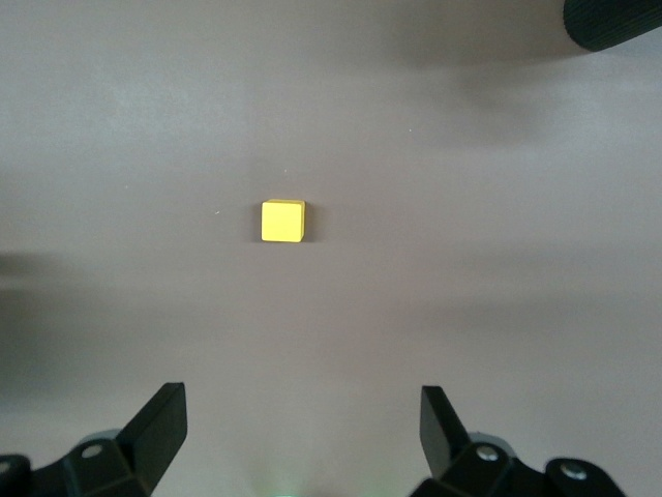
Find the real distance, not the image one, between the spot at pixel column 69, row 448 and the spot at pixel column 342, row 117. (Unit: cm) 68 centimeters
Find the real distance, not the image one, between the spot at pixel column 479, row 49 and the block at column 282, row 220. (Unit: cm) 33 centimeters
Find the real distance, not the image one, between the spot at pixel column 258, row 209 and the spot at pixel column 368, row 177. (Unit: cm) 16 centimeters
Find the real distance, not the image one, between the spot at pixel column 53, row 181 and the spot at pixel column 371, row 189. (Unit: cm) 45 centimeters
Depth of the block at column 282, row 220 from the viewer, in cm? 51 centimeters
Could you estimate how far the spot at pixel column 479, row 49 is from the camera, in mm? 508 millimeters
